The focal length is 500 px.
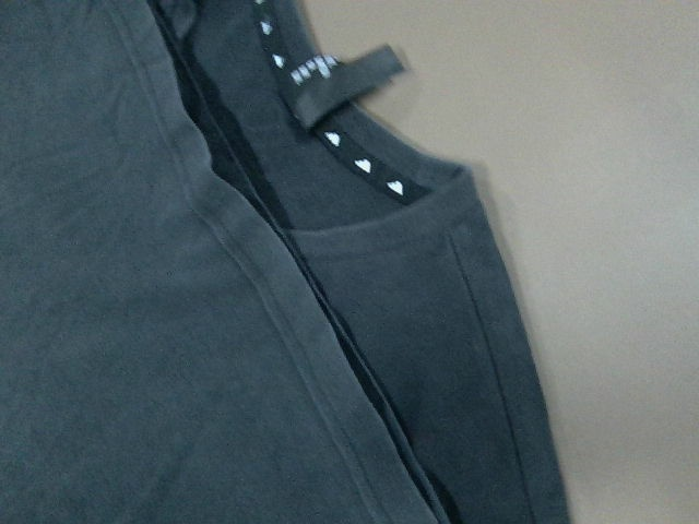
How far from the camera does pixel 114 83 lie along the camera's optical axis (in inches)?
10.79

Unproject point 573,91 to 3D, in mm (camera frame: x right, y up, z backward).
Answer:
(94, 72, -214)

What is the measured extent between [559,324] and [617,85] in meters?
0.103

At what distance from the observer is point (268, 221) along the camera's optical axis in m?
0.231

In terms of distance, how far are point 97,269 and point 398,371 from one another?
155 millimetres

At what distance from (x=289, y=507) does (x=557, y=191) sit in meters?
0.169

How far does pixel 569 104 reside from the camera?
21.3 cm

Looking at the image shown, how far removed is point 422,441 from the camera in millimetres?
198

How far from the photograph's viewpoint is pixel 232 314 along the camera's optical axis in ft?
0.740

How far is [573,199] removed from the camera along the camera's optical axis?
207mm

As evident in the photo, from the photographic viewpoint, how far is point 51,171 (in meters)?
0.270

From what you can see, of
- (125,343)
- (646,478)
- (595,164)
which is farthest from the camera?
(125,343)

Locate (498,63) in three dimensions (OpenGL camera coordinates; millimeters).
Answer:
(66, 87, -224)

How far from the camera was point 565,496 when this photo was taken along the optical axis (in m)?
0.186

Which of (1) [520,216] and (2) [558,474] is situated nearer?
(2) [558,474]

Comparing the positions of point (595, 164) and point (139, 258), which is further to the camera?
point (139, 258)

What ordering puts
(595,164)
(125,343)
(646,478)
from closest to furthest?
(646,478), (595,164), (125,343)

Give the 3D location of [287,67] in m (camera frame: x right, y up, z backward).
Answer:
(-0.031, 0.094, -0.245)

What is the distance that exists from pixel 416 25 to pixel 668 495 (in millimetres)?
219

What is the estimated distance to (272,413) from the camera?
21.3 cm

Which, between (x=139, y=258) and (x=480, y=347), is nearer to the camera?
(x=480, y=347)

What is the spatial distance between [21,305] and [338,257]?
0.165 metres

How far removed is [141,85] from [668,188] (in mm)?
254
